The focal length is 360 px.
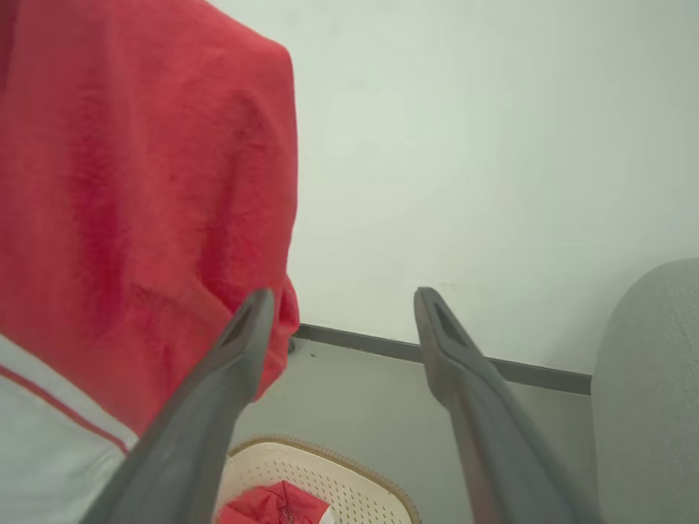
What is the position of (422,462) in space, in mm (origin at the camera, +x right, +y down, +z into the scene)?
(122, 335, 569)

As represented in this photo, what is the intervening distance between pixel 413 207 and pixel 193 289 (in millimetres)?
535

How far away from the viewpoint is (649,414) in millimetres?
302

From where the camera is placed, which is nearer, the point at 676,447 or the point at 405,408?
the point at 676,447

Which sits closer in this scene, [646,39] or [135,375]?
[135,375]

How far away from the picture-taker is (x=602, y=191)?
0.493m

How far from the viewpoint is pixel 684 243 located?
1.548 feet

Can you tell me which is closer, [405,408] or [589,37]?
[589,37]

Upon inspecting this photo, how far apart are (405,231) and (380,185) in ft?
0.307

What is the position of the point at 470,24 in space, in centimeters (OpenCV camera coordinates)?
(15.7, -31.0, 48.0)

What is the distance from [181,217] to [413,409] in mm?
651

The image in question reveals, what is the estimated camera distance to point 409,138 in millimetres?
586

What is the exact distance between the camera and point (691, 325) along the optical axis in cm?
32.3

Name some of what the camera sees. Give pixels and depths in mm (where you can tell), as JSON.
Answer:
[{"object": "cream basket", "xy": [335, 477], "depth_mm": 460}, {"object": "hanging clothing", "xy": [109, 183]}]

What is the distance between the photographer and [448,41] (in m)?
0.501

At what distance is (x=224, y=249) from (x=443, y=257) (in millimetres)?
553

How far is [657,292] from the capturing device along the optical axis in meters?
0.398

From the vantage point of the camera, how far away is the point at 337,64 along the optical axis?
1.920ft
